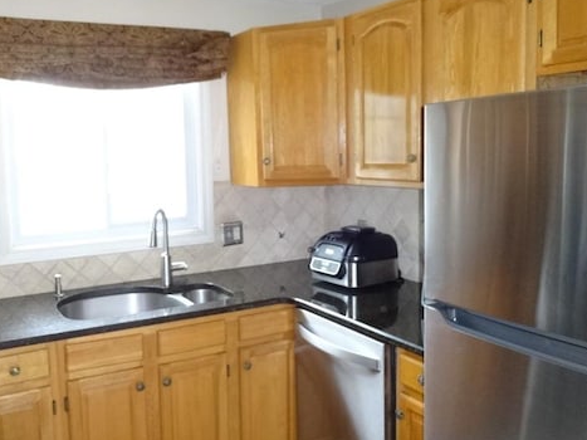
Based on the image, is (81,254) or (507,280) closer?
(507,280)

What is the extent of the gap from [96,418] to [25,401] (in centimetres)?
27

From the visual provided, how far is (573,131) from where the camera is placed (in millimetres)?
1326

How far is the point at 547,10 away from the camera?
5.98 ft

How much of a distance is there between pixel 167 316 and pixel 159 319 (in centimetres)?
4

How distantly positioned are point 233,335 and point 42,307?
2.64 ft

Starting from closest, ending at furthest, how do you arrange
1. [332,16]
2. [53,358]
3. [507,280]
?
[507,280]
[53,358]
[332,16]

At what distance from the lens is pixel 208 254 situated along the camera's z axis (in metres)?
2.96

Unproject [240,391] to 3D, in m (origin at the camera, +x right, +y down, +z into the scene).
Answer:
(-0.23, 0.73, 2.45)

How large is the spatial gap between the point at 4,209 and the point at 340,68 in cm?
164

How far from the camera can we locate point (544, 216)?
1390mm

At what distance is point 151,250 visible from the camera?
9.22 ft

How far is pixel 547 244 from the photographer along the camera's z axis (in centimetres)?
139

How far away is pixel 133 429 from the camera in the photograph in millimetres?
2217

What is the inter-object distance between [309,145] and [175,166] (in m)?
0.71

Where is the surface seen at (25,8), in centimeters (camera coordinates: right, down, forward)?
(-116, -92, 240)

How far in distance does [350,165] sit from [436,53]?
2.23 feet

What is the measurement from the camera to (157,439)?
2279 millimetres

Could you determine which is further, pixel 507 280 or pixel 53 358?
pixel 53 358

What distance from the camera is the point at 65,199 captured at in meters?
2.64

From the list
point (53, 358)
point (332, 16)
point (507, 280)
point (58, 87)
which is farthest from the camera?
point (332, 16)

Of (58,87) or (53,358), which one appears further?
(58,87)

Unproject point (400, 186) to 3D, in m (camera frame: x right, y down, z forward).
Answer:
(0.44, -0.14, 2.43)
